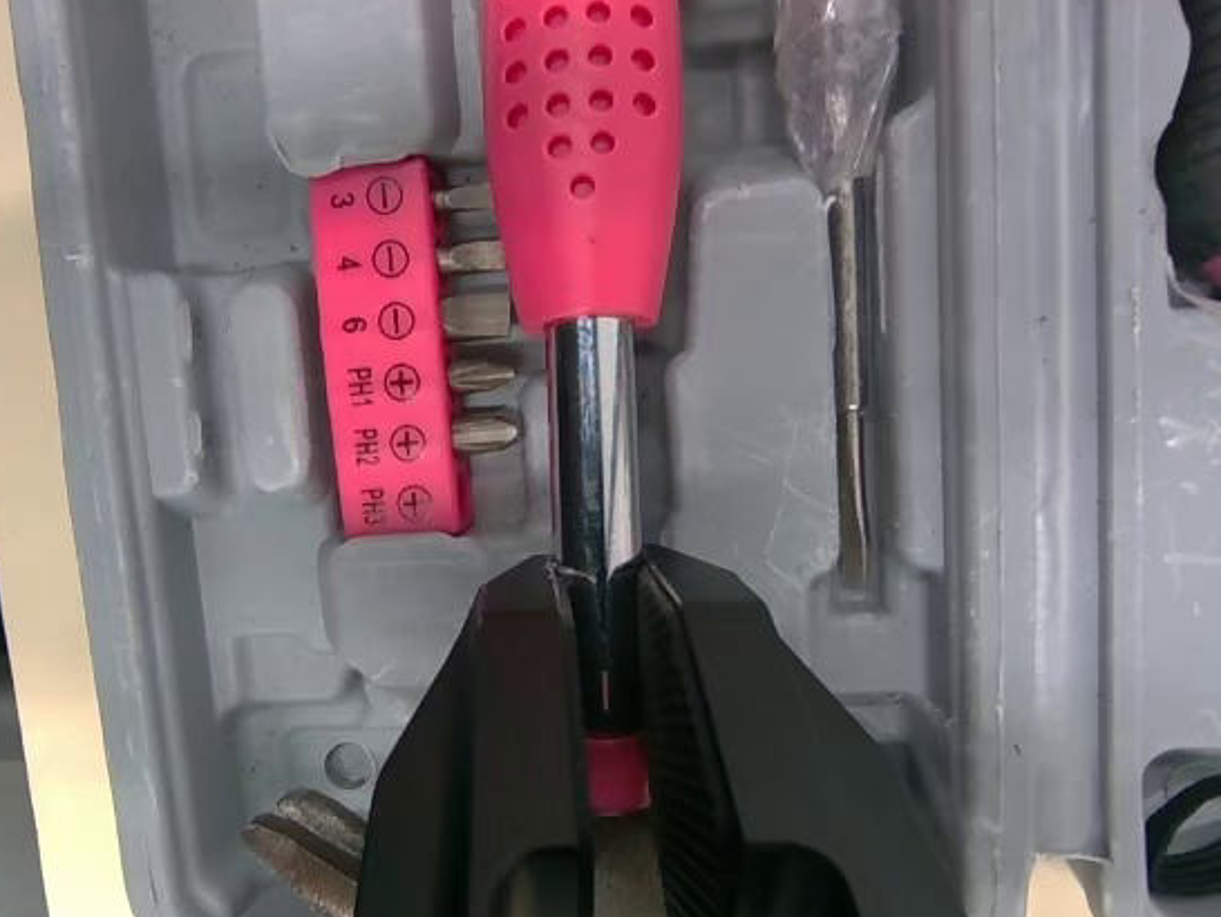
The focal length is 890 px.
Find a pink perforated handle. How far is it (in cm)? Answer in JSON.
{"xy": [582, 30], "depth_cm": 9.0}
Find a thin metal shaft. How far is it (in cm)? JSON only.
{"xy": [587, 350], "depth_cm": 9.4}
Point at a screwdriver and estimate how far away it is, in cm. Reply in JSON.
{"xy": [835, 14], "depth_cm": 10.1}
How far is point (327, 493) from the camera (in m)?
0.12
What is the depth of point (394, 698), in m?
0.12
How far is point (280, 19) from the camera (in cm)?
10.7
